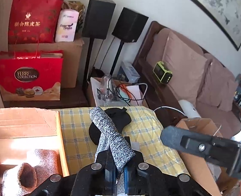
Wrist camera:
Between the yellow checked bed at x=77, y=140 and the orange box at x=60, y=140, the distance is 120 millimeters.
Between the point at x=105, y=15 and the point at x=137, y=127, the distance is 566 millimeters.
Between the point at x=160, y=49 and the point at x=15, y=91, the distance is 976 millimeters.
Between the point at x=213, y=29 and the point at x=138, y=139, the distance is 1533 millimeters.
Of the yellow checked bed at x=77, y=140 and the orange box at x=60, y=140, the one nearer the lens is the orange box.
In camera coordinates, the point at x=213, y=29 has a depth of 1080 millimeters.
Relative to the camera, the point at x=150, y=83 sits at a depth of 854 millimeters.
The depth at the point at x=137, y=127 is 420 millimeters.
